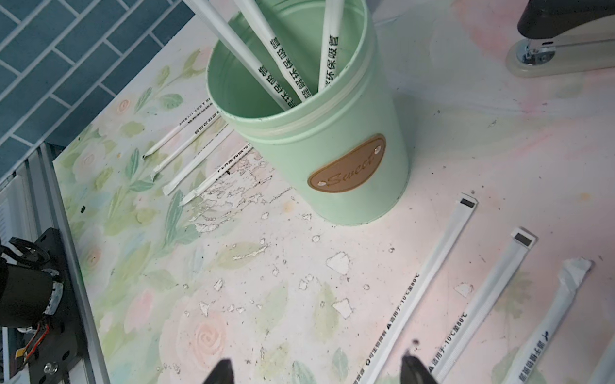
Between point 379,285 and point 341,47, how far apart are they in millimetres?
174

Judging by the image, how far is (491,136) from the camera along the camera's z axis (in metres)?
0.281

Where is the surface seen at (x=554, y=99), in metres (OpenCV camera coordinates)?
(0.207, -0.073, 0.272)

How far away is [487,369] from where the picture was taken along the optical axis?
0.222 meters

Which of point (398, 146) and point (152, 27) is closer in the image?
point (398, 146)

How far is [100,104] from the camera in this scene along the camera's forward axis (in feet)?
1.991

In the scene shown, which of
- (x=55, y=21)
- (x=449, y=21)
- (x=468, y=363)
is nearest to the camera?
(x=468, y=363)

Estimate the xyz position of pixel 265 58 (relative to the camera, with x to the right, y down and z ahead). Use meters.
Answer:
(-0.028, -0.085, 0.220)

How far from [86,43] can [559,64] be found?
0.652m

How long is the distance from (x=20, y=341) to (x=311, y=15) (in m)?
0.489

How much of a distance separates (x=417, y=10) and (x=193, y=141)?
12.23 inches

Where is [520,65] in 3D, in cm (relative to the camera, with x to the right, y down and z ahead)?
(18.9, -10.5, 28.7)

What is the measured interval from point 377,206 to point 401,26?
212mm

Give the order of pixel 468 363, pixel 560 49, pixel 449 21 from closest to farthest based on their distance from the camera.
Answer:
pixel 468 363, pixel 560 49, pixel 449 21

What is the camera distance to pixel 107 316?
37.4 centimetres

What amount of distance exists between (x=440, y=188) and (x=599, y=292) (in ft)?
0.392

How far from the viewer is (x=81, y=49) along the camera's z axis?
54.2 centimetres

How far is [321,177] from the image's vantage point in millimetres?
232

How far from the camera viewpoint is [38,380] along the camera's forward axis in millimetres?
365

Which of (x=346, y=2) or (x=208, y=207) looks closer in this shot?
(x=346, y=2)

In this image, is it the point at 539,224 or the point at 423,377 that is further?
the point at 539,224

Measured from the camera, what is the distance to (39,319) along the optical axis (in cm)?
38.6

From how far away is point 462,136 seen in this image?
0.290 m
